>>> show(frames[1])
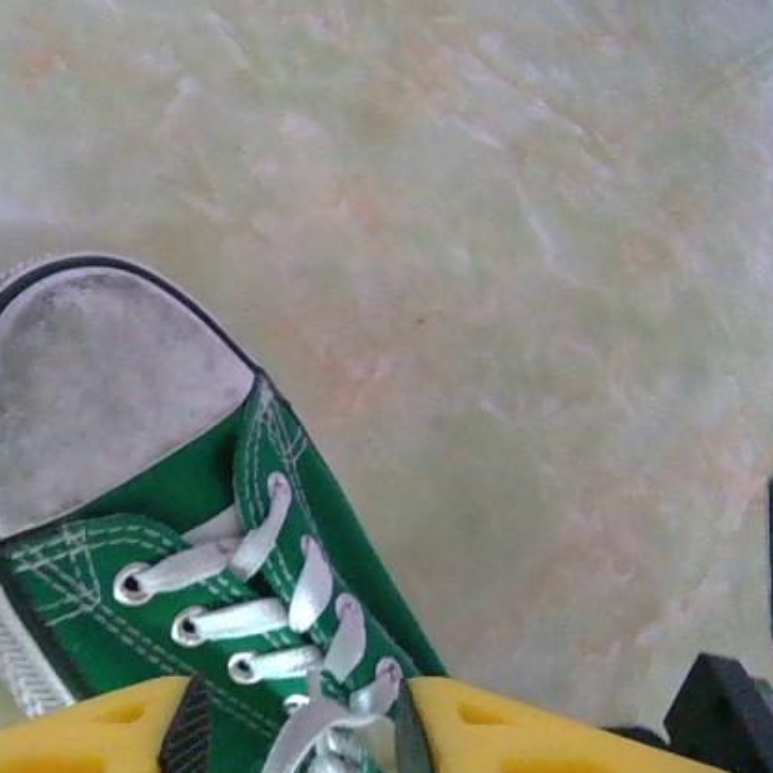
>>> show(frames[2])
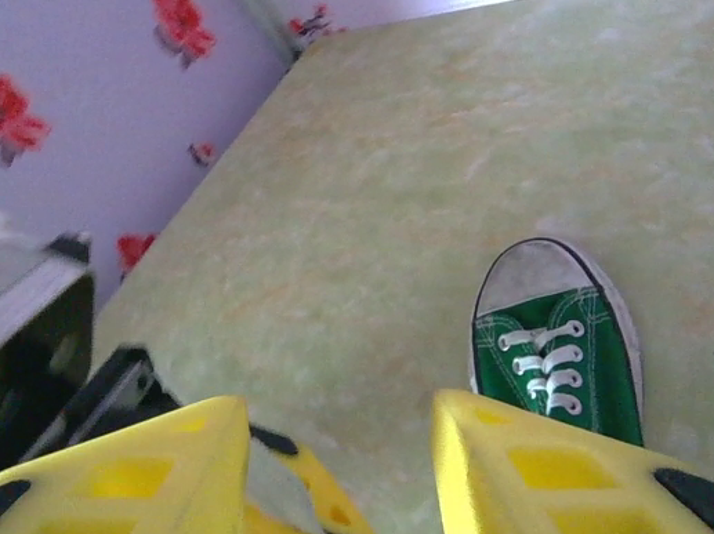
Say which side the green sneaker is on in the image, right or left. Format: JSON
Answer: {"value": "right"}
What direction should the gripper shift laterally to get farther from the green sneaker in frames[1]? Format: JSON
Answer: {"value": "right"}
